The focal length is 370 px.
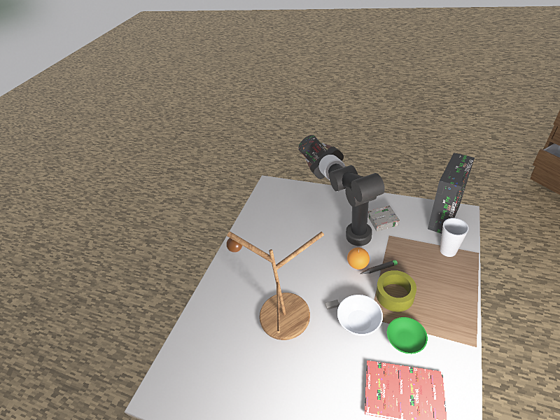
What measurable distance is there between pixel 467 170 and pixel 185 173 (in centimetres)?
205.2

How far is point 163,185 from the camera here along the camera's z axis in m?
2.634

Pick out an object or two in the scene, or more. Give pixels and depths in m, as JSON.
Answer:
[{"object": "box", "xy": [383, 218], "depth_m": 1.238}, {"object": "book", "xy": [404, 393], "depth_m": 0.863}, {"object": "ball", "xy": [233, 246], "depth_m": 0.882}]

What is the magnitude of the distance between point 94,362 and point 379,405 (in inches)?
56.84

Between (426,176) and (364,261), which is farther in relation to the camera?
(426,176)

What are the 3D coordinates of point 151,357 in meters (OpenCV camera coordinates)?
(-0.601, 0.689, 1.729)

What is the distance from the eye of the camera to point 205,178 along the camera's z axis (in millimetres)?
2634

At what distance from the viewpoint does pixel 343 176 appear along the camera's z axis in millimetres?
1099

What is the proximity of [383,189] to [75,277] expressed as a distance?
6.207ft

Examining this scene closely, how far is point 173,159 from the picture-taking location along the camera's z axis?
284.7 cm

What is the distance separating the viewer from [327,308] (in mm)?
1048

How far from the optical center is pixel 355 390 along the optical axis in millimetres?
894

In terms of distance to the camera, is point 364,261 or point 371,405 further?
point 364,261

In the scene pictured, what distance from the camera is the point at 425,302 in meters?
1.034

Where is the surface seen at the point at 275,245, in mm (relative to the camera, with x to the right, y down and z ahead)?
(-15, 119, 1246)

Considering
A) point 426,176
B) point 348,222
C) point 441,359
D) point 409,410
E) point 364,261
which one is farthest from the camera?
point 426,176

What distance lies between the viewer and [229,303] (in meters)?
1.108

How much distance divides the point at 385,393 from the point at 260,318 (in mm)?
371
